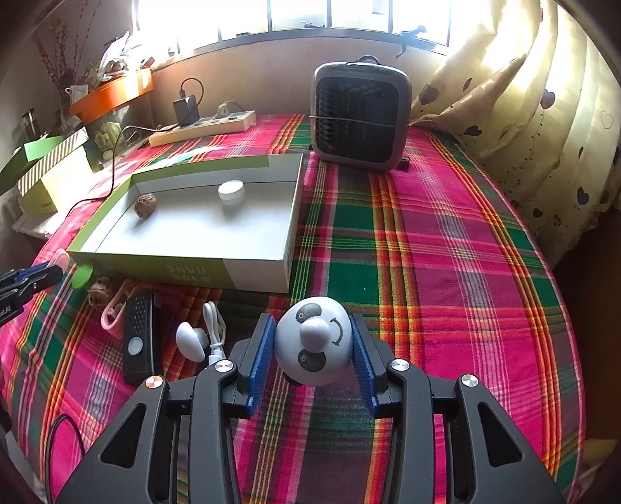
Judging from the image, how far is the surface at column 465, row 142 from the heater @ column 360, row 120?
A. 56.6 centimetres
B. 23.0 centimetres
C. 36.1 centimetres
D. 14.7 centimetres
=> C
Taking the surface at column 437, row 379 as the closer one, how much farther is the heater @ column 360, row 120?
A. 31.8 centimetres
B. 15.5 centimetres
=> B
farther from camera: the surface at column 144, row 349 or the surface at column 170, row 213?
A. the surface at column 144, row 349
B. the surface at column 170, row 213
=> B
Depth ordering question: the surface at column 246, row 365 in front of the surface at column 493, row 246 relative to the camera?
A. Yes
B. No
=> A
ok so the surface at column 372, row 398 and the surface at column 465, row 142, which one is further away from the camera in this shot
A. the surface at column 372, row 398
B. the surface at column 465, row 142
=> B
